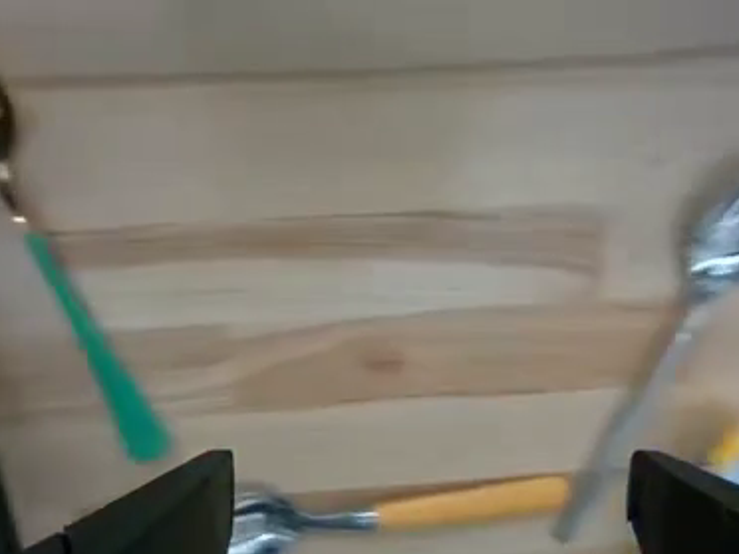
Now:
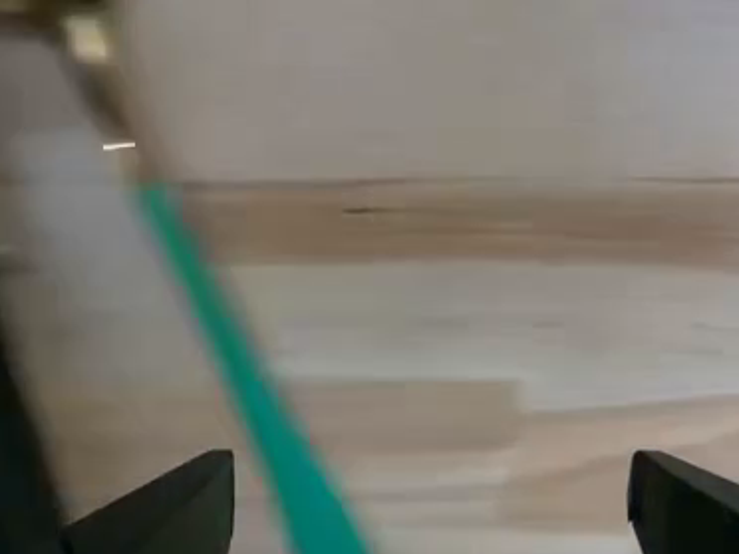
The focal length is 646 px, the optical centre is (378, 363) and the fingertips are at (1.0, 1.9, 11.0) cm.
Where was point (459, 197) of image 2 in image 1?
[182, 232]
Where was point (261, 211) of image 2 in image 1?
[88, 245]
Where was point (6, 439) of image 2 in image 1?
out of view
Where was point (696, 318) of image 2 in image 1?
[304, 284]
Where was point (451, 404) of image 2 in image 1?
[195, 337]
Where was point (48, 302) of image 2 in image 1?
out of view
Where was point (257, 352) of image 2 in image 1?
[91, 317]
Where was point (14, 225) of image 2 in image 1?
out of view
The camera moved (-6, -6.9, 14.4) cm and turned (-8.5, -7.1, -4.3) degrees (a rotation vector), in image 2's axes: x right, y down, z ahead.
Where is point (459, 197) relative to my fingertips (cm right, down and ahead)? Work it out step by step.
Match in image 1: (182, 232)
Lens distortion: small
Without the rotation = (182, 232) rotated by (8.5, 7.1, 4.3) degrees = (274, 122)
Disparity in x = 274 - 459 = -185 px
Pixels from centre = 274 - 378 = -104 px
Depth = (focal length * move right - pixels from centre * move ahead) / disparity = (646 * (-6) - (-104) * 14.4) / (-185) = (-3876 - (-1497.6)) / (-185) = -2378.4 / (-185) = 12.9 cm
Right of the camera = (x - centre x) * depth / focal length = (459 - 378) * 12.9 / 646 = 1.6 cm
Down from the camera = (y - centre y) * depth / focal length = (197 - 363) * 12.9 / 646 = -3.3 cm
Offset = (right, down, depth) - fingertips = (1.6, -3.3, 12.9) - (1.0, 1.9, 11.0) = (0.6, -5.2, 1.9) cm
Is that point where the fingertips would close? no
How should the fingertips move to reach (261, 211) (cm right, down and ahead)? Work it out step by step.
Match in image 1: (88, 245)
Lens distortion: too large to triangulate
Depth by eye ≈ 12.9 cm
Right of the camera = (x - centre x) * depth / focal length = (261 - 378) * 12.9 / 646 = -2.3 cm
Down from the camera = (y - centre y) * depth / focal length = (211 - 363) * 12.9 / 646 = -3.0 cm
Offset = (right, down, depth) - fingertips = (-2.3, -3.0, 12.9) - (1.0, 1.9, 11.0) = (-3.3, -4.9, 1.9) cm
Is that point where the fingertips would close? no
